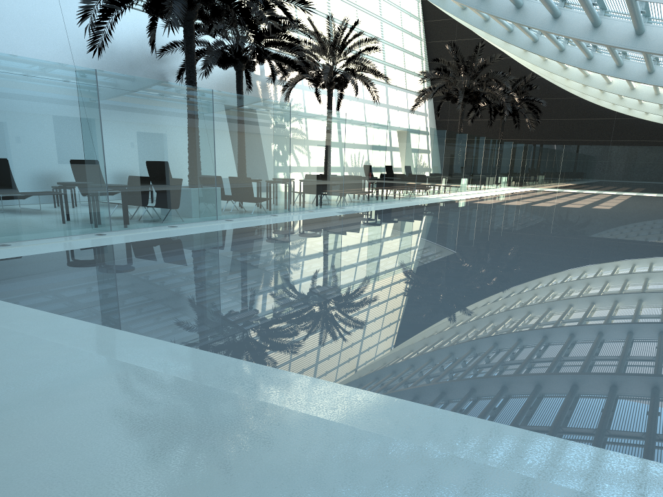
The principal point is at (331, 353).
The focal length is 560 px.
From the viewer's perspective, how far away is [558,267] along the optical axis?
27.0 feet

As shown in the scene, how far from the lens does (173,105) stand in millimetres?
10846

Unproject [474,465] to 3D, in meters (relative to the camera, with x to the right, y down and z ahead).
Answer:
(0.68, 0.53, 2.66)

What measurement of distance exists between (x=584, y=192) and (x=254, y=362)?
114 feet

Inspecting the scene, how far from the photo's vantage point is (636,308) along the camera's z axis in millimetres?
5960

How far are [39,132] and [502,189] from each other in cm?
2857

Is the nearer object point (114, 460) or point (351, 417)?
point (114, 460)

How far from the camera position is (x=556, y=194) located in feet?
99.0

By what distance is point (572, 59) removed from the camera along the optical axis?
1865 cm

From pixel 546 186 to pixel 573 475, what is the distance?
37438mm

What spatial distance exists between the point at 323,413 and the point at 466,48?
4099cm

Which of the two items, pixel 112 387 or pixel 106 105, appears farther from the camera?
pixel 106 105

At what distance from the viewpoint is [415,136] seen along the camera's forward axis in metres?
20.8

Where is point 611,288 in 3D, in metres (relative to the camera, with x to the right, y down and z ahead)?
(3.41, -0.79, 6.88)

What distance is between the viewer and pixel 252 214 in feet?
44.4

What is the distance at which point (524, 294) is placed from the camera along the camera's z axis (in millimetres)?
6427

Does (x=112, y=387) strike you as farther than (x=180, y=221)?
No

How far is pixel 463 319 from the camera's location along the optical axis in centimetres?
533

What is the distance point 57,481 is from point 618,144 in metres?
39.5

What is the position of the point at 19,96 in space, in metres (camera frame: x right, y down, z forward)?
(-4.61, -3.80, 8.35)

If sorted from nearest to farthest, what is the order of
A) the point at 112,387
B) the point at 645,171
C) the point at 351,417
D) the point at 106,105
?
1. the point at 351,417
2. the point at 112,387
3. the point at 106,105
4. the point at 645,171

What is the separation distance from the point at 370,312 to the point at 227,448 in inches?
118

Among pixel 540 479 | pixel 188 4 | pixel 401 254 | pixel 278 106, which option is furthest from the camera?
pixel 278 106
